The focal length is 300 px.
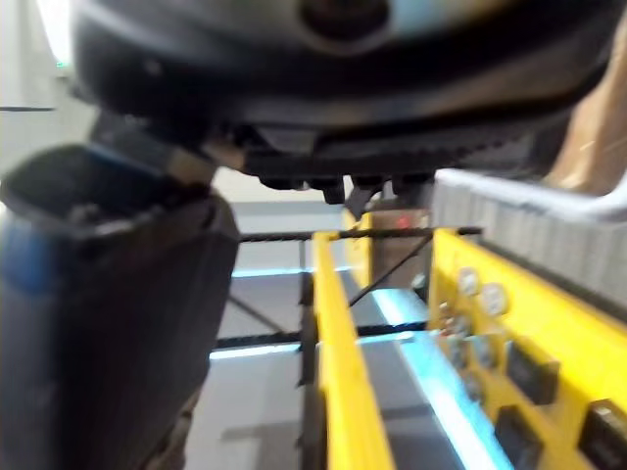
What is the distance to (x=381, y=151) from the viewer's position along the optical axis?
6.4 cm

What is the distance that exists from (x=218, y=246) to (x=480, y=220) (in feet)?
4.33

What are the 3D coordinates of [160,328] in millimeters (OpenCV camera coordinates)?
(-30, 17, 57)

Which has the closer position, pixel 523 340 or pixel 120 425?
pixel 120 425

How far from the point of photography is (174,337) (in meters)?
0.06

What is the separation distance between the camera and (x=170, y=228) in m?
0.05

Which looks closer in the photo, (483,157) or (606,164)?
(483,157)

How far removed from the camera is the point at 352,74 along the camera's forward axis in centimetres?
4.8

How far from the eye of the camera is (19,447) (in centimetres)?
4.6

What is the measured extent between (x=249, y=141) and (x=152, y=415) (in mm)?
61

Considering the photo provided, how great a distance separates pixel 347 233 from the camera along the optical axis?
1092mm

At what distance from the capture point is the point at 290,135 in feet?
0.19

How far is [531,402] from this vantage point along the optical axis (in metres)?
0.73

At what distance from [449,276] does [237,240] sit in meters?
1.14

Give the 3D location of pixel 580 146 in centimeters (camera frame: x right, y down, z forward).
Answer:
(24.1, -8.8, 27.0)

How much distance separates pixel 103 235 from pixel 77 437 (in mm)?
35

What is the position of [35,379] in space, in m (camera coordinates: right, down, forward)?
(-0.042, 0.020, 0.043)

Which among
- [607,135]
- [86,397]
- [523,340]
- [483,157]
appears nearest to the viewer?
[86,397]

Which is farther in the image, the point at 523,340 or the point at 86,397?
the point at 523,340

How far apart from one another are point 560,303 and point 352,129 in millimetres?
830

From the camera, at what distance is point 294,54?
0.148 ft

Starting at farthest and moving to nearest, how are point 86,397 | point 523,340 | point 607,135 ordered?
1. point 523,340
2. point 607,135
3. point 86,397

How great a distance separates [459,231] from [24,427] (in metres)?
1.21
